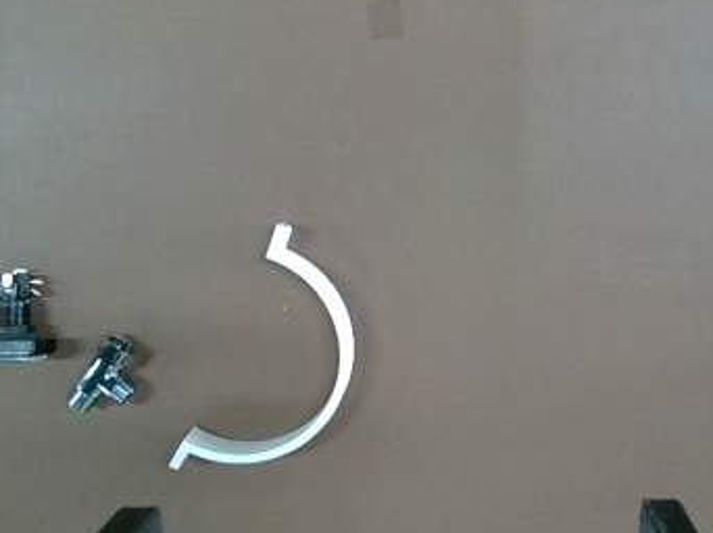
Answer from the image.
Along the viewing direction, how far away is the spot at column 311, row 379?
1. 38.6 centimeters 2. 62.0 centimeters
2. 62.0 centimeters
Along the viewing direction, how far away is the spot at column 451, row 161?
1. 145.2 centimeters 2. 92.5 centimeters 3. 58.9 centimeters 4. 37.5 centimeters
3. 58.9 centimeters
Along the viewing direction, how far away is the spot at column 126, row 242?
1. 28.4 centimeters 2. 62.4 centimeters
2. 62.4 centimeters
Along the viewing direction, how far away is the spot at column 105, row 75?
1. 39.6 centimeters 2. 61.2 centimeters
2. 61.2 centimeters
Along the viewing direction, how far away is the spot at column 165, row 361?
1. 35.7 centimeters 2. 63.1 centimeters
2. 63.1 centimeters
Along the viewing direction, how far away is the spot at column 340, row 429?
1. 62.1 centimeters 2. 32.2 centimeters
1. 62.1 centimeters
